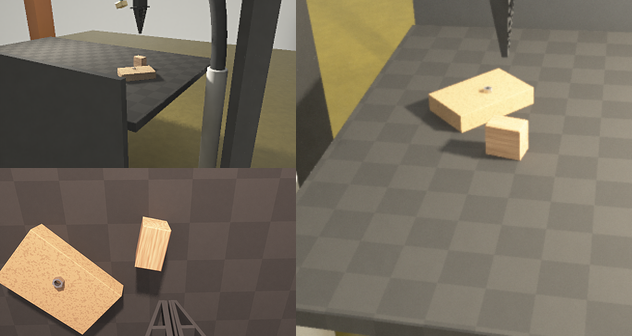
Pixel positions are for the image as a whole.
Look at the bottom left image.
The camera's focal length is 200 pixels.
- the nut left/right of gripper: left
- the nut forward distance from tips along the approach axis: 12.2 cm
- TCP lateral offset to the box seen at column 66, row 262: left by 11.6 cm
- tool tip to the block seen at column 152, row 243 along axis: 10.7 cm
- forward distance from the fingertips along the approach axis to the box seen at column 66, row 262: 12.6 cm
